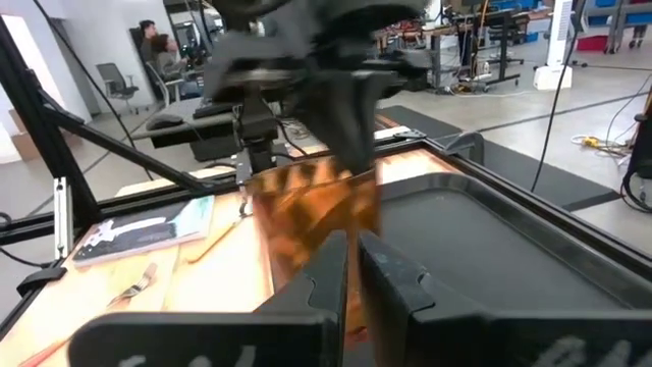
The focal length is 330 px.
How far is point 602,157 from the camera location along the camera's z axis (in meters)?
2.253

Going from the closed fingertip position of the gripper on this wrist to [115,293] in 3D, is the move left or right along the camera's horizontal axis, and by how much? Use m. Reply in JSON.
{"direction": "left", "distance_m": 0.302}

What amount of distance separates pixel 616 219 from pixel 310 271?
86.25 inches

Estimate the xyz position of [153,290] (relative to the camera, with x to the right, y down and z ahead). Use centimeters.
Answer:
(-23.4, 14.4, 45.0)

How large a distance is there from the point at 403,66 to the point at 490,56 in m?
4.931

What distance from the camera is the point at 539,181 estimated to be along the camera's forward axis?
2.081 m

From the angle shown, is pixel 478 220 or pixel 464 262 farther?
pixel 478 220

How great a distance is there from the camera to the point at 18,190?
318.1 cm

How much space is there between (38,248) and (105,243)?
17.8cm

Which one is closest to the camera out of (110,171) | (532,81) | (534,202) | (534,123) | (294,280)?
(294,280)

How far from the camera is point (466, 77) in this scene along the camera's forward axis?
13.962 feet

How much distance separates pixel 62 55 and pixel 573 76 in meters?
6.973

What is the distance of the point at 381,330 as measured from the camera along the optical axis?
7.9cm

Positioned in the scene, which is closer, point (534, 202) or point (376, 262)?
point (376, 262)

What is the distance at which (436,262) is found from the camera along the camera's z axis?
16.56 inches

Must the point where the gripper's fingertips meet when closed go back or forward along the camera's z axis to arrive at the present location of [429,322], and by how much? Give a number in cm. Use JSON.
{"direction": "back", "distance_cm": 5.5}

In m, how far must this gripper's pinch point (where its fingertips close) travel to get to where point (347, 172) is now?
0.128

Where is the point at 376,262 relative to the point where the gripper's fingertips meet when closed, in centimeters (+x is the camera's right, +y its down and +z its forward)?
(0.2, 0.0, -2.8)

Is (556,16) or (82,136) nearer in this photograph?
(82,136)

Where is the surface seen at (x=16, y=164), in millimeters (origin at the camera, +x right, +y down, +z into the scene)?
(-3730, -251, 3966)

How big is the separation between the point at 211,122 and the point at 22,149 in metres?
4.360

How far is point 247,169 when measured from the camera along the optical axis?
73.2 centimetres

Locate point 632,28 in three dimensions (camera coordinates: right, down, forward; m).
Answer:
(4.415, -2.247, 4.679)

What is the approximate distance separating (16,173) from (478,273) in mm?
4869

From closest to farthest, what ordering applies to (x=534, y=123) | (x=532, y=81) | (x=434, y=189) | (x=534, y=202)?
(x=534, y=202) → (x=434, y=189) → (x=534, y=123) → (x=532, y=81)

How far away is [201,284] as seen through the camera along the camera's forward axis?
44.5 centimetres

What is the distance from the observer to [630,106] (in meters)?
2.980
